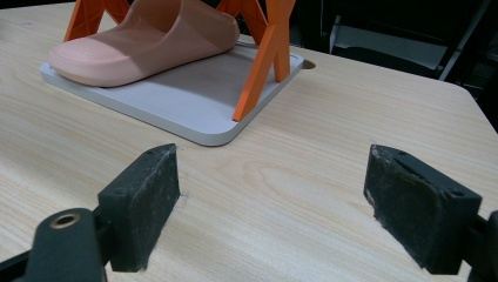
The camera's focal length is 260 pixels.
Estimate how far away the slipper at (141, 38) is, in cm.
31.2
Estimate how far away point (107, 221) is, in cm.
6.4
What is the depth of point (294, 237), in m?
0.155
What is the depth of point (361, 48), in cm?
127.1
